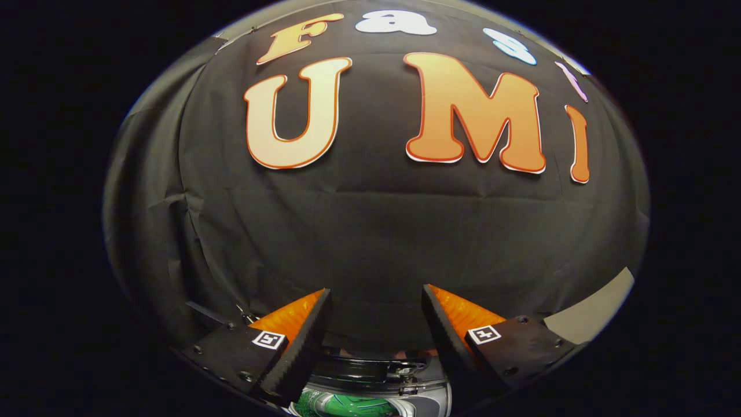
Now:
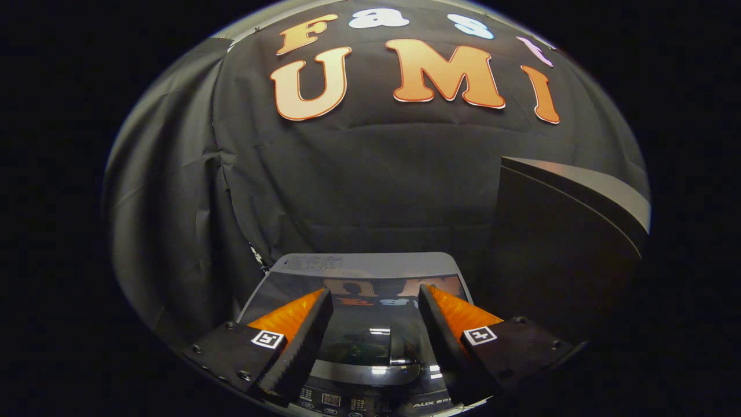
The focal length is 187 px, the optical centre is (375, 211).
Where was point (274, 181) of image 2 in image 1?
[248, 235]
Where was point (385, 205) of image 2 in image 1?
[376, 284]
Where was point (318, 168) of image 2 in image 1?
[296, 234]
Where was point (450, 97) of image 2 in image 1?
[484, 157]
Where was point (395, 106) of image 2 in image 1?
[405, 165]
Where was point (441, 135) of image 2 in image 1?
[461, 212]
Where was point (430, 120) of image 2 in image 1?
[450, 191]
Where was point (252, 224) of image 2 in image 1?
[228, 275]
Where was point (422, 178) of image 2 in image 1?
[425, 261]
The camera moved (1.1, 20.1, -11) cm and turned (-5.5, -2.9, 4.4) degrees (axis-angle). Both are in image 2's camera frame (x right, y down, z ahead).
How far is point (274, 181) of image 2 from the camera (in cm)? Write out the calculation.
Same point in image 1: (248, 235)
Lens distortion: too large to triangulate
Estimated depth ≈ 63.3 cm
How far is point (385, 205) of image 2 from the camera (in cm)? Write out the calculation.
Same point in image 1: (376, 284)
Lens distortion: too large to triangulate
Estimated depth ≈ 60.5 cm
